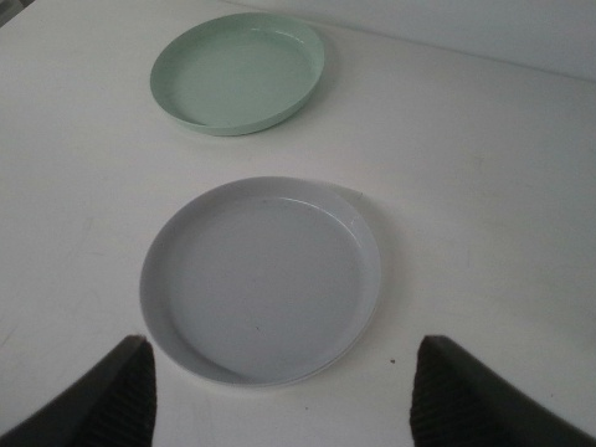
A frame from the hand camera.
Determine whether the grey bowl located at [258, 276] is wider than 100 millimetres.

yes

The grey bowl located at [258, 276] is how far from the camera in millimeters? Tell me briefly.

The z-distance from the camera to the grey bowl located at [258, 276] is 456 millimetres.

